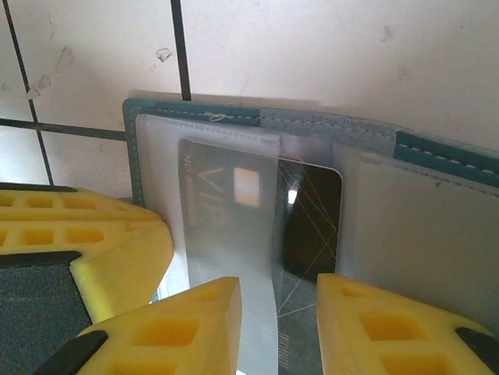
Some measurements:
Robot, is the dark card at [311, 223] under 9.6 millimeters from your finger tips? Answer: no
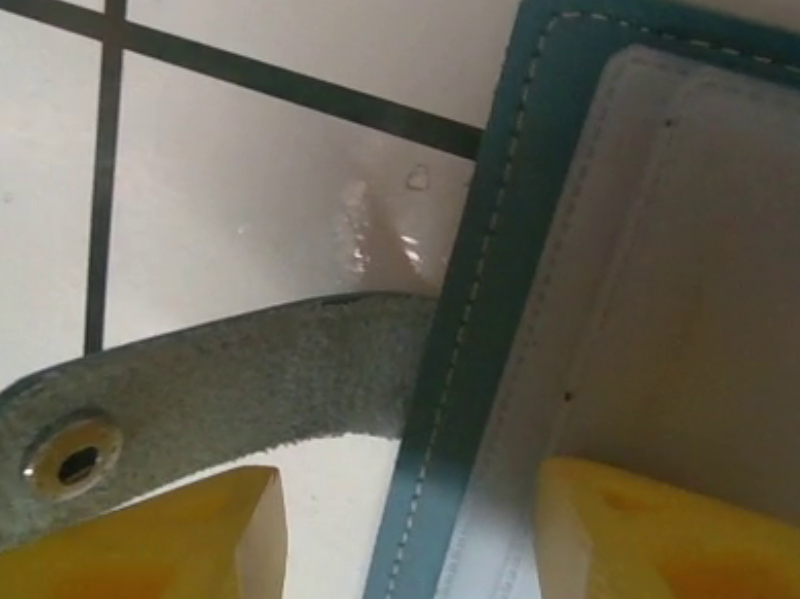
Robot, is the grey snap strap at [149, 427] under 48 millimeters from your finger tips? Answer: yes
